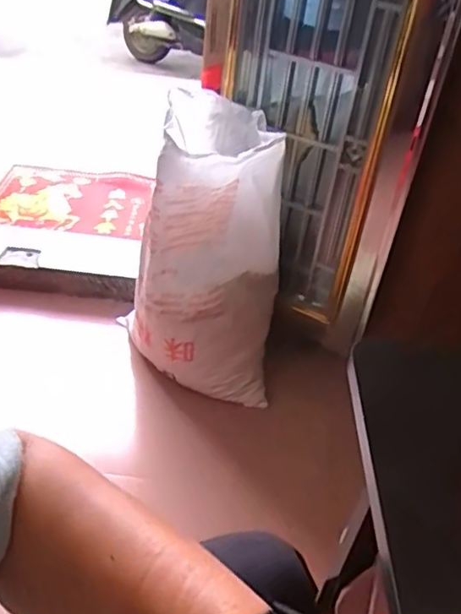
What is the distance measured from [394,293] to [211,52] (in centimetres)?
87.8

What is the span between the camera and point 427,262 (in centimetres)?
141.1

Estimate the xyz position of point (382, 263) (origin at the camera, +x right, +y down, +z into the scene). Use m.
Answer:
(0.354, -0.102, 1.395)

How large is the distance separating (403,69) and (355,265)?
1.442 ft

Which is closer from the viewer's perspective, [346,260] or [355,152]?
[355,152]

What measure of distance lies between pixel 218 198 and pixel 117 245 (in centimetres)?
67.7

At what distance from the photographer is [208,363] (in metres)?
1.373

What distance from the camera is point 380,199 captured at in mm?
1294

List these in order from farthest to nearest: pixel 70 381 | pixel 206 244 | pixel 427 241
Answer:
pixel 70 381, pixel 427 241, pixel 206 244

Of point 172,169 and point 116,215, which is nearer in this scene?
point 172,169

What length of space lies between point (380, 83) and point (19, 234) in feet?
3.892

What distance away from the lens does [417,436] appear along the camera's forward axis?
168.7 cm

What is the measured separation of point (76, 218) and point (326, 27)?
1106 millimetres

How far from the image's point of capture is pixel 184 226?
3.851 feet

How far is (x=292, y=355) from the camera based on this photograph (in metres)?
1.660

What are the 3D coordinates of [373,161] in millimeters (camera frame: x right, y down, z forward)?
(298, -302, 1257)

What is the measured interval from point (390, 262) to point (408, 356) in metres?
0.314

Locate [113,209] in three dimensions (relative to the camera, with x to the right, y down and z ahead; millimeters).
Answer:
(-416, -348, 2135)

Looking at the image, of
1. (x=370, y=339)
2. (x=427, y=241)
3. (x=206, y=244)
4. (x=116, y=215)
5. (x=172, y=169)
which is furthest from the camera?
(x=116, y=215)

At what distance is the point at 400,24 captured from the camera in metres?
1.108

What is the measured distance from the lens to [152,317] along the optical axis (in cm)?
132.2

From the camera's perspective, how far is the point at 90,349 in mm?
1733
